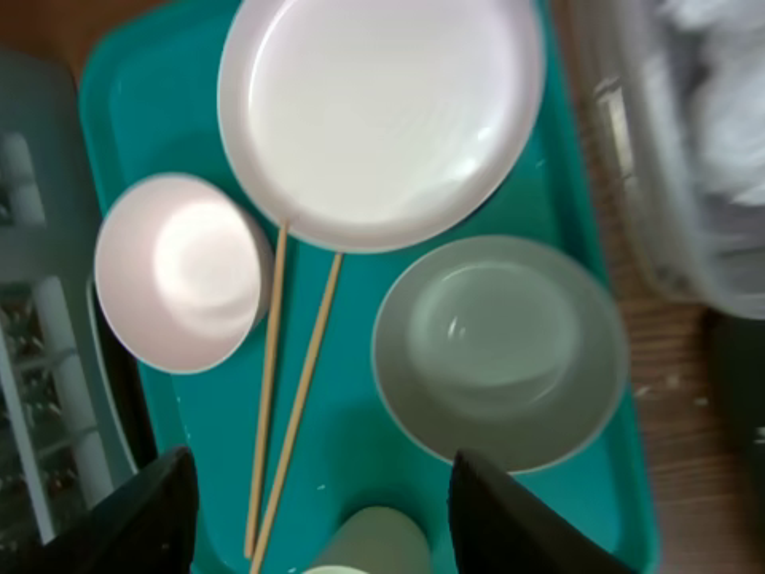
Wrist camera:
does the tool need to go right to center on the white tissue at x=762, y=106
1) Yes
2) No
1
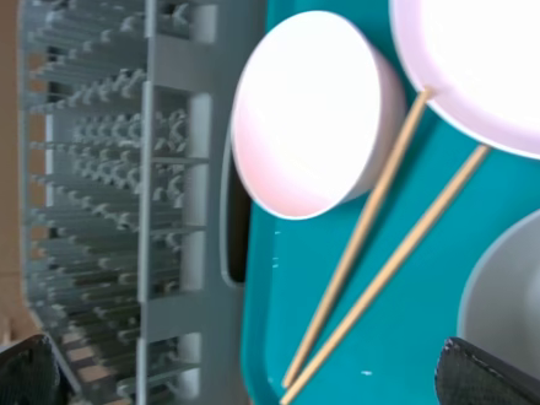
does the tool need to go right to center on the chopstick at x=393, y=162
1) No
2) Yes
2
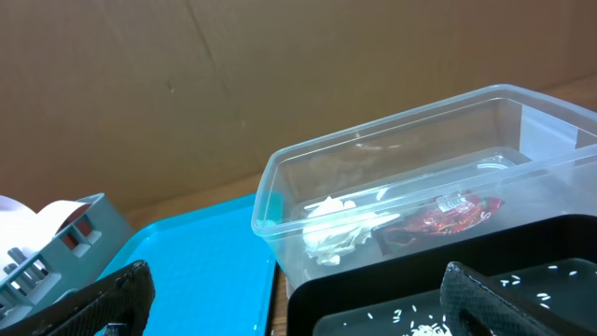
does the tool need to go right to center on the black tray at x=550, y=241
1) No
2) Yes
2
